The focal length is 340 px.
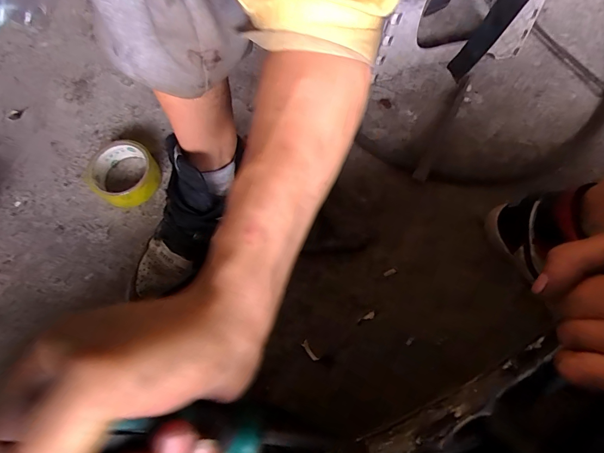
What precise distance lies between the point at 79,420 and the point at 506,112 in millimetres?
713

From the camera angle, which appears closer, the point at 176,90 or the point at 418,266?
the point at 176,90

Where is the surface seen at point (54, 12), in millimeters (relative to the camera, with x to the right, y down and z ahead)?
(-460, -398, 604)

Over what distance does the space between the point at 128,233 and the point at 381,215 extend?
0.389m

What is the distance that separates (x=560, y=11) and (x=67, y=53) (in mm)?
968

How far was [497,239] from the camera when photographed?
0.516m

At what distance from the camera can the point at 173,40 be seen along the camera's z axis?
262mm

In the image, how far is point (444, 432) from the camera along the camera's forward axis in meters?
0.271

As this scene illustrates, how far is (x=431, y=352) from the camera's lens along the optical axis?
477mm

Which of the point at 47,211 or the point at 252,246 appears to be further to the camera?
the point at 47,211

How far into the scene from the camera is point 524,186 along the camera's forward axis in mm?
559

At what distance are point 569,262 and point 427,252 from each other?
0.309 metres

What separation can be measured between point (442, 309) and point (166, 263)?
38.3 centimetres

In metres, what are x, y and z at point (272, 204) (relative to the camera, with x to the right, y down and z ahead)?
(-0.017, -0.013, 0.190)

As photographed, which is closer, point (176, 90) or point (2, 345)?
point (176, 90)

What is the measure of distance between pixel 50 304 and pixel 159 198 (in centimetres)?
20.7

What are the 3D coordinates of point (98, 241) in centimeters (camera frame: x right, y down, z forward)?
(-30.5, 2.2, 49.8)

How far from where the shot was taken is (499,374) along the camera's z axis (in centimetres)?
29.8

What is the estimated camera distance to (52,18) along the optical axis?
602 mm

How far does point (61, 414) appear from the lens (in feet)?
0.375

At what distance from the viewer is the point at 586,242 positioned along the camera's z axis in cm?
21.5

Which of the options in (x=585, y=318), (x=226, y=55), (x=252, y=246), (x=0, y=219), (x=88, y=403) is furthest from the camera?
(x=0, y=219)

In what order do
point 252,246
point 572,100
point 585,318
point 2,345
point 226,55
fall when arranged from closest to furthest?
point 252,246 < point 585,318 < point 226,55 < point 2,345 < point 572,100
